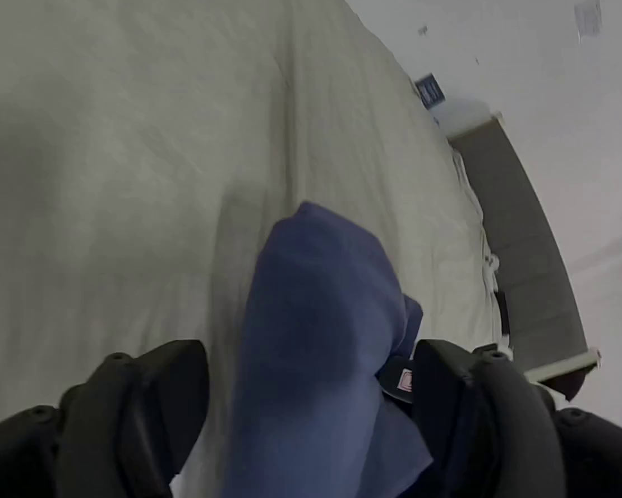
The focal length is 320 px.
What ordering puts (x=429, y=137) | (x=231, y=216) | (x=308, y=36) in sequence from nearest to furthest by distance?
(x=231, y=216), (x=308, y=36), (x=429, y=137)

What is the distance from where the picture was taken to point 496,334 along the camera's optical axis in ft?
2.84

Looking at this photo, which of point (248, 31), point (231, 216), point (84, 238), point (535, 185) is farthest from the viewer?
point (535, 185)

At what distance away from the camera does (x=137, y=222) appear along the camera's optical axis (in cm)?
12.9

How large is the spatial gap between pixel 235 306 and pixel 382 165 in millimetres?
344

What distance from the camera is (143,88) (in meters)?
0.14

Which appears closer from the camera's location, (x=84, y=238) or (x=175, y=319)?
(x=84, y=238)

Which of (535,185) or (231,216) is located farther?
(535,185)

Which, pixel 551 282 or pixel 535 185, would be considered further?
pixel 535 185

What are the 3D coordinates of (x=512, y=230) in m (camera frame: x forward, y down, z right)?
(1.098, -0.050, 0.796)

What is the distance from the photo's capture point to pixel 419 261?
45.3 centimetres

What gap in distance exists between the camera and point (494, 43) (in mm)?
1010

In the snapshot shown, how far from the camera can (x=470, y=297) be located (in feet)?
2.36

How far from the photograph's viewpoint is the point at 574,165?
174.2 cm

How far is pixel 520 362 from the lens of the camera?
3.026ft

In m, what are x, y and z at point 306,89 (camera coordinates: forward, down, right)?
(0.305, -0.166, -0.005)

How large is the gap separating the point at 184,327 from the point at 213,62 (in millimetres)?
181

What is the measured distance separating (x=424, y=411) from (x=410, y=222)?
0.40 metres

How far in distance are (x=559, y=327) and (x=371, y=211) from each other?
1021mm

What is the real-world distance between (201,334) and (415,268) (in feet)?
1.15

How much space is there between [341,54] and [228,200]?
1.382ft

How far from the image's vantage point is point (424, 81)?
1.22 m

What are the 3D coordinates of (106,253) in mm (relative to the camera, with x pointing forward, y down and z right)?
(113, 4, -83)
